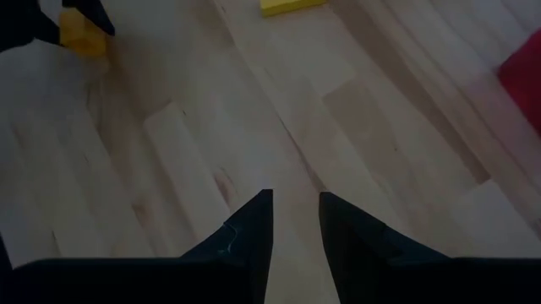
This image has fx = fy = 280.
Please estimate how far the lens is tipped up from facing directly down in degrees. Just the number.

12

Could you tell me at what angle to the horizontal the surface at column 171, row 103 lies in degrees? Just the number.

0

